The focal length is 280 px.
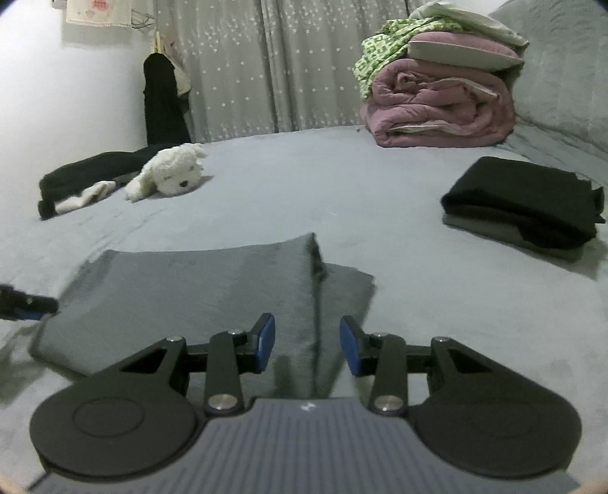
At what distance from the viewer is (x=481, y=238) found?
0.288 m

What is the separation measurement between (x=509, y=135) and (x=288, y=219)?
836mm

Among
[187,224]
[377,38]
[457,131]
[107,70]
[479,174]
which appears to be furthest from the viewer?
[107,70]

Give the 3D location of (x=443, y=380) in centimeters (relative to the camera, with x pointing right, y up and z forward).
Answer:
(3.7, -3.4, 6.3)

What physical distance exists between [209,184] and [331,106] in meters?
1.908

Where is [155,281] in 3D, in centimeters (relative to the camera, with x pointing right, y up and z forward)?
(-17.0, -3.4, 28.9)

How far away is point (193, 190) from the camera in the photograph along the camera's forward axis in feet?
2.047

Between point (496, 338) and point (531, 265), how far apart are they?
4.98 inches

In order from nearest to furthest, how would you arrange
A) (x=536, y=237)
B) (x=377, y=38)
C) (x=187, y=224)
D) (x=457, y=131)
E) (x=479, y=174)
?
(x=536, y=237) → (x=479, y=174) → (x=187, y=224) → (x=457, y=131) → (x=377, y=38)

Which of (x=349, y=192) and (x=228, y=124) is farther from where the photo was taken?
(x=228, y=124)

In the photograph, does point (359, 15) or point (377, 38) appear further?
point (359, 15)

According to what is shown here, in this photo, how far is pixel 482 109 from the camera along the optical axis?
27.57 inches

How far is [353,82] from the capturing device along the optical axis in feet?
6.642

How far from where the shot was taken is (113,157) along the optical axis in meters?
0.860

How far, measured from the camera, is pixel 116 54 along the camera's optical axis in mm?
1579

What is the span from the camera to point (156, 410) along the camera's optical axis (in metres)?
0.049

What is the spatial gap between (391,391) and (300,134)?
1.347 m

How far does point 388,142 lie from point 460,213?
1.891ft

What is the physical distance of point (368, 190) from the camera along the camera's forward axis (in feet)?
1.535

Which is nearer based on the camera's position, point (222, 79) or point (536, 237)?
point (536, 237)

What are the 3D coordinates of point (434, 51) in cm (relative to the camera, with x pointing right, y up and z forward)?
(39.4, 61.1, 63.1)

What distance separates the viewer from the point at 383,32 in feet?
2.894

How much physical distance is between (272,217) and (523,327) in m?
0.342
